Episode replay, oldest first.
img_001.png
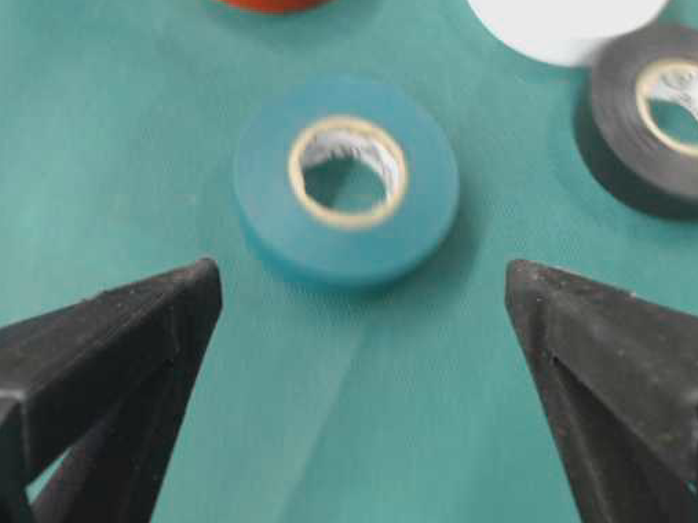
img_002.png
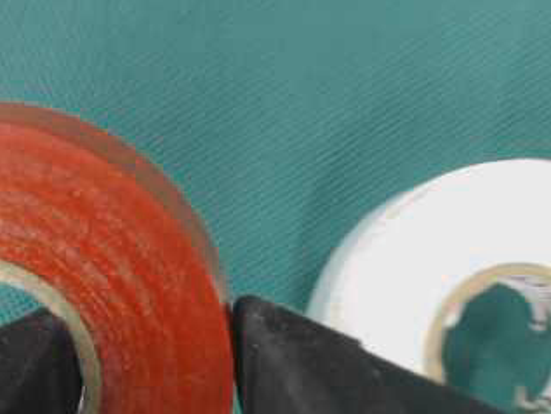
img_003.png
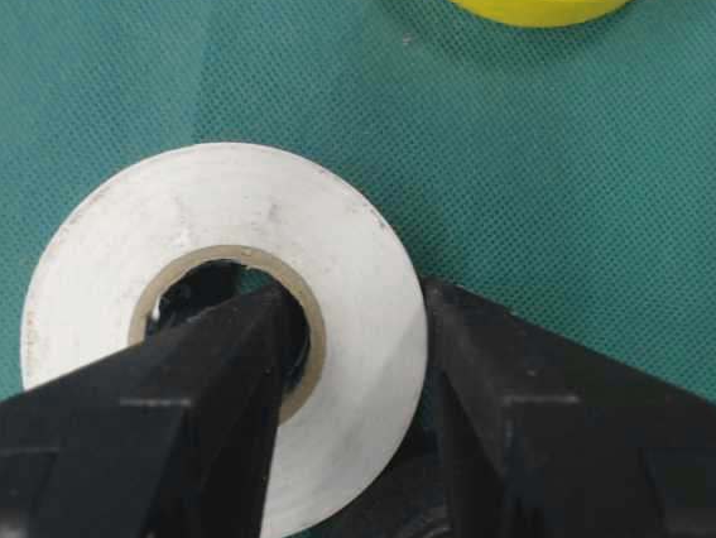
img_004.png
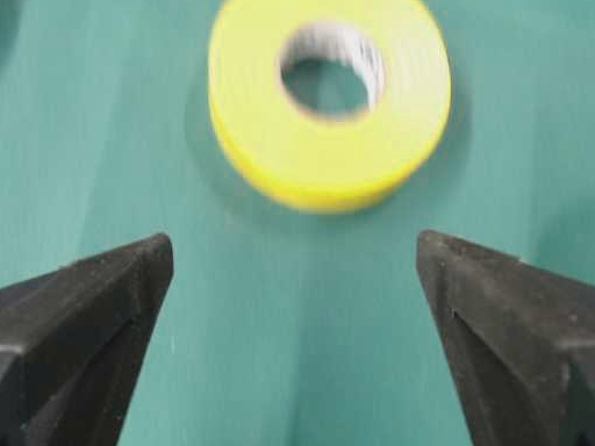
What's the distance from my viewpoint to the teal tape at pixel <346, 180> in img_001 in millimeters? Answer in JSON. {"answer_mm": 302}
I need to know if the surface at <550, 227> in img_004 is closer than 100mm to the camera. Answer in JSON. {"answer": false}
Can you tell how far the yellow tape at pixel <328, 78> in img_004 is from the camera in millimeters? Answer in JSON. {"answer_mm": 247}
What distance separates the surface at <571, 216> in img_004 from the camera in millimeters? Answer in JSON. {"answer_mm": 246}
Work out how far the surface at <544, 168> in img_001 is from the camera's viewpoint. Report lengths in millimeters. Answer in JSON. {"answer_mm": 313}
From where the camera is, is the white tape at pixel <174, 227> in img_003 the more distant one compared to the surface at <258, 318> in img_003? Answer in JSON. {"answer": true}
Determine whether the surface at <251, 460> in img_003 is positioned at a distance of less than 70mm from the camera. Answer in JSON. {"answer": false}
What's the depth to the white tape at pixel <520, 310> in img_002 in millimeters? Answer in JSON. {"answer_mm": 236}
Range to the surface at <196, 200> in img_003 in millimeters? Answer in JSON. {"answer_mm": 155}
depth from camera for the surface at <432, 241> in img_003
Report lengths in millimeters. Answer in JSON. {"answer_mm": 179}
